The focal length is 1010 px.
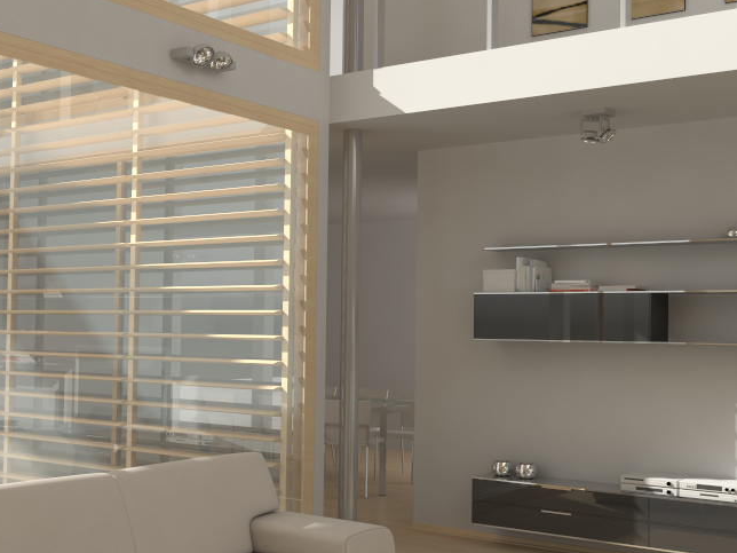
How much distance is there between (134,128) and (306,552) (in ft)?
7.49

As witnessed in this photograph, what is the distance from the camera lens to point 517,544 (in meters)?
6.66

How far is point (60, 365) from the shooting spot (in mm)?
4728

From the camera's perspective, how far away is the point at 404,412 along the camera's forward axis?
32.2 feet

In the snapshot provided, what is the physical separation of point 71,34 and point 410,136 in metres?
2.60

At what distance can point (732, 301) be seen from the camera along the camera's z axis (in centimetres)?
596

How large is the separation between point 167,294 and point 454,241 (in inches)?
97.7

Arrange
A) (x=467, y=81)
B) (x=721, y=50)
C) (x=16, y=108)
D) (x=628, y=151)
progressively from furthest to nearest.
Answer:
(x=628, y=151), (x=467, y=81), (x=721, y=50), (x=16, y=108)

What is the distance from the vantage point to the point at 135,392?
509 cm

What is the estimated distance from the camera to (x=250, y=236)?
580cm

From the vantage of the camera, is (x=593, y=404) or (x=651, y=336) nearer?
(x=651, y=336)

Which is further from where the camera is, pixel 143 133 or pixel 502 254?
pixel 502 254

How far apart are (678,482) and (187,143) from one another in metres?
3.38

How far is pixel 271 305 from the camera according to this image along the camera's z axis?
19.5ft

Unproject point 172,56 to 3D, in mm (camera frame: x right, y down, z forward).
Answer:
(-1018, -1140, 5316)

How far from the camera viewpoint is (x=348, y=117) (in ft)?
20.7

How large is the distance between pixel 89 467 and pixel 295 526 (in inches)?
45.6

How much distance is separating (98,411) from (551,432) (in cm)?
304

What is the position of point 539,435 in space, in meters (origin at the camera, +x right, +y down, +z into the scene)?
(1.13, 1.05, 6.65)

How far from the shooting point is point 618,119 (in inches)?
242

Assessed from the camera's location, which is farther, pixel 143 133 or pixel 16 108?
pixel 143 133

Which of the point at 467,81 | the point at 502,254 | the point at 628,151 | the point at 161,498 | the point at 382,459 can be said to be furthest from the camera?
the point at 382,459

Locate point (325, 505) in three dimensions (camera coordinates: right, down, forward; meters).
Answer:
(-0.34, 1.83, 8.08)
